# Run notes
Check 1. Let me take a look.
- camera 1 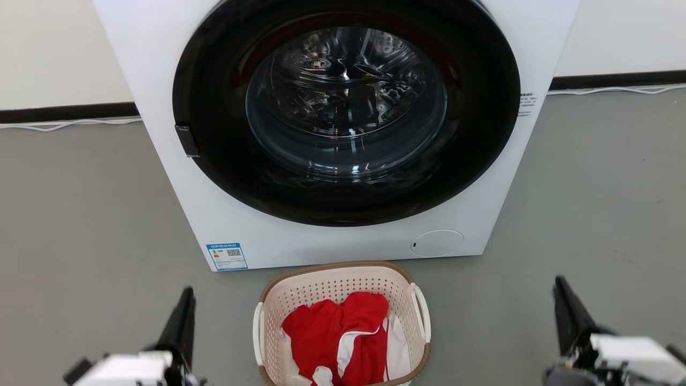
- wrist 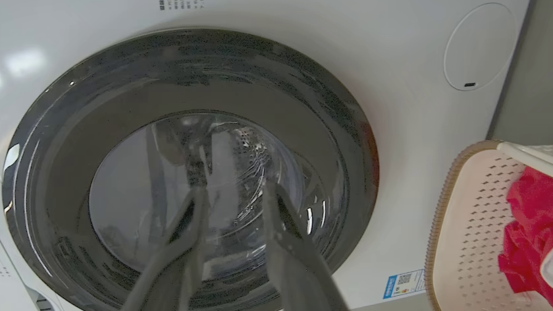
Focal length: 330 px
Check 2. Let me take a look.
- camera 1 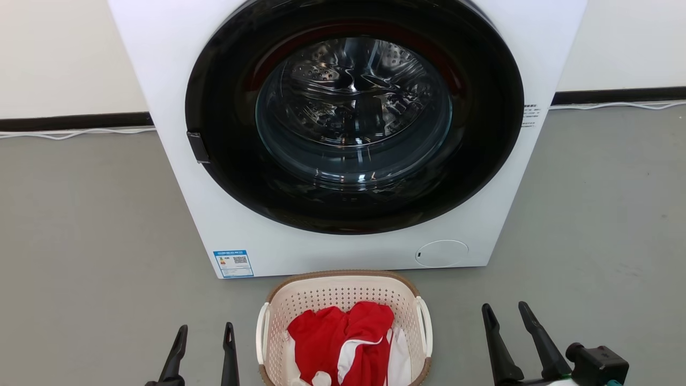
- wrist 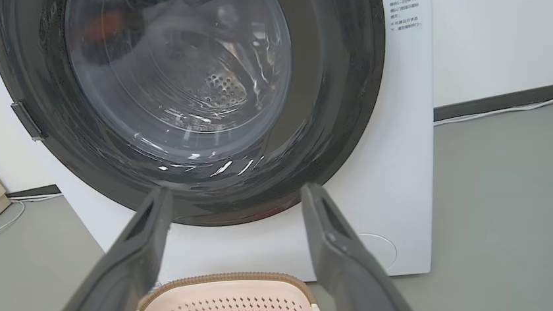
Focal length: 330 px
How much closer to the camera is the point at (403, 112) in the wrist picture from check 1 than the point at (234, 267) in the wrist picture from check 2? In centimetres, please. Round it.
11 centimeters.
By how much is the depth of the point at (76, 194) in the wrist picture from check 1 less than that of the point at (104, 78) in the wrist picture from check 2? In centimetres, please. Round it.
7 centimeters.
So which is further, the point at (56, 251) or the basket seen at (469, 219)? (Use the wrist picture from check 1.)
The basket seen at (469, 219).
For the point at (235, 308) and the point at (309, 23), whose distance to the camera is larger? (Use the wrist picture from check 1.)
The point at (235, 308).
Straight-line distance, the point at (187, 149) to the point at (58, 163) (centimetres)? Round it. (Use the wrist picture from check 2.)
Approximately 22 centimeters.
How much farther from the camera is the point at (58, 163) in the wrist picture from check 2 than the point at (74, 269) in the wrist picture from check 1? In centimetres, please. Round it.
6 centimeters.
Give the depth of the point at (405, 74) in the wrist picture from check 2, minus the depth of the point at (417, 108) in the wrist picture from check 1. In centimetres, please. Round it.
-7 centimeters.
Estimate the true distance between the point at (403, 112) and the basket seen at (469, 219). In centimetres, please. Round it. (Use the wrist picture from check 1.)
Approximately 17 centimeters.
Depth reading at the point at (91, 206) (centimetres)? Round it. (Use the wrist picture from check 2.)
Approximately 52 centimeters.
